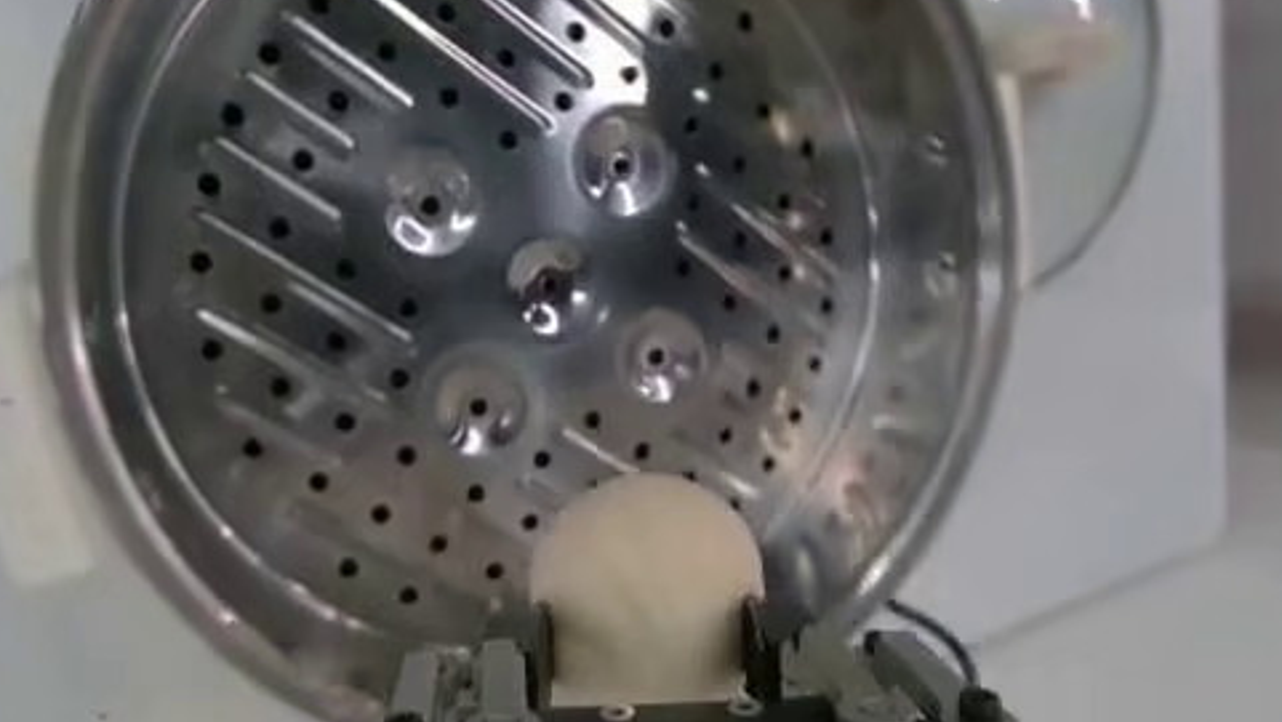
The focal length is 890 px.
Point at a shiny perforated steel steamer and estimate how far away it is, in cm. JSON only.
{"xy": [529, 201], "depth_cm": 31.0}
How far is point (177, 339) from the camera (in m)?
0.281
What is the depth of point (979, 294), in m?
0.300
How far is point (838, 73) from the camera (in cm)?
32.4
